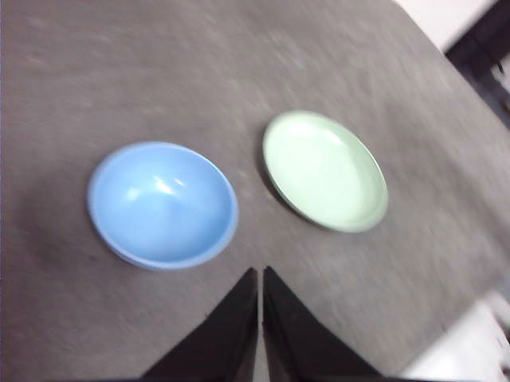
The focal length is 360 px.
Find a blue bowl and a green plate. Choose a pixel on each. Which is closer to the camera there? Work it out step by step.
Blue bowl: at (163, 204), depth ≈ 39.2 cm
Green plate: at (323, 170), depth ≈ 53.7 cm
Compare the depths: 39.2 < 53.7
Closer: blue bowl
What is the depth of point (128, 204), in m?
0.373
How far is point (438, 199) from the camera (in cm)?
62.7
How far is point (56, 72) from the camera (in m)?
0.437
